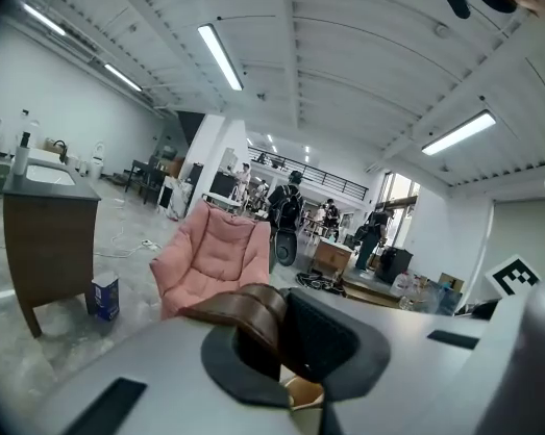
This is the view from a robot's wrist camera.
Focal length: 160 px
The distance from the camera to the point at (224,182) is 3.4 m.
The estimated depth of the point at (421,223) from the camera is 3.1 m.
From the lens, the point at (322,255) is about 2.6 m away.
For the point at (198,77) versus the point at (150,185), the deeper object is the point at (150,185).
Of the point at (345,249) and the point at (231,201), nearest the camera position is the point at (345,249).
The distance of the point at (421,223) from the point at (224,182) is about 5.0 m.
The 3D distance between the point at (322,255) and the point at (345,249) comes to 0.4 m.
